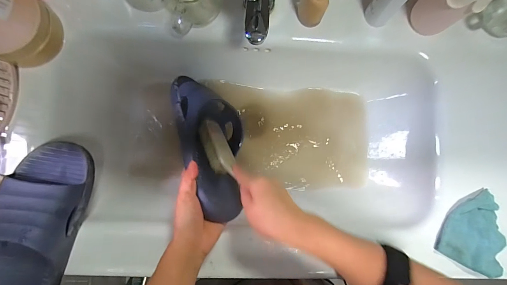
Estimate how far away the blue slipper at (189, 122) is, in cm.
44.4
